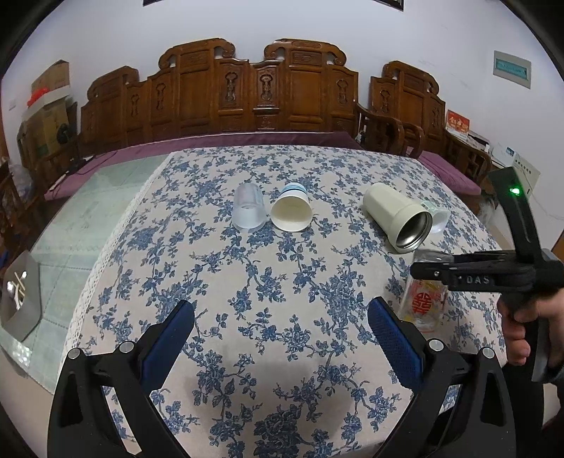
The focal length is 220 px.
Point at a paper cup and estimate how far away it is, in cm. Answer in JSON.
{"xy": [292, 211], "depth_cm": 36.6}
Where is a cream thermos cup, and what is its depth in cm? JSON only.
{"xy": [398, 216], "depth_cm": 32.0}
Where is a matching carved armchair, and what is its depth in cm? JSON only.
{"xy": [408, 109], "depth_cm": 116.6}
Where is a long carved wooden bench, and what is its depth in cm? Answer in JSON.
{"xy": [254, 94], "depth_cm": 111.8}
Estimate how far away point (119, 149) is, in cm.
115.9
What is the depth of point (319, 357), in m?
0.225
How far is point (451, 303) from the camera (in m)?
0.272
